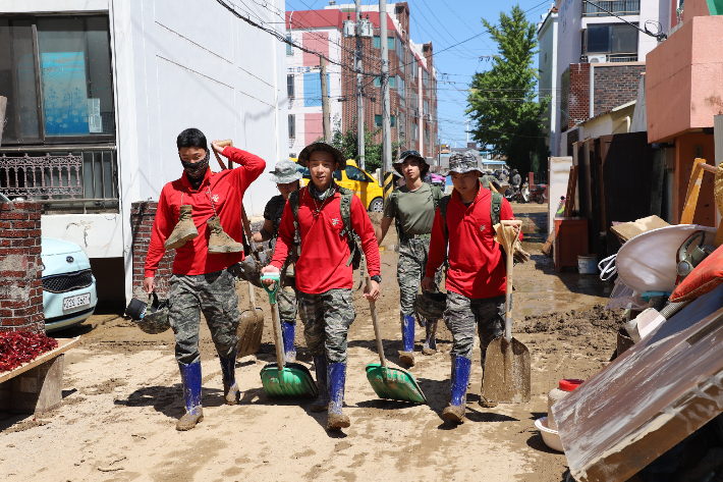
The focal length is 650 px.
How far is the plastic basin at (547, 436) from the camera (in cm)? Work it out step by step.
Edge pixels: (541, 417), (560, 452)
Real size ≈ 24.6 cm
Size in pixels = √((560 - 541)² + (452 - 417)²) = 40 px
Depth = focal length · real size / size in pixels = 650 · 24.6 / 40 = 399.8 cm
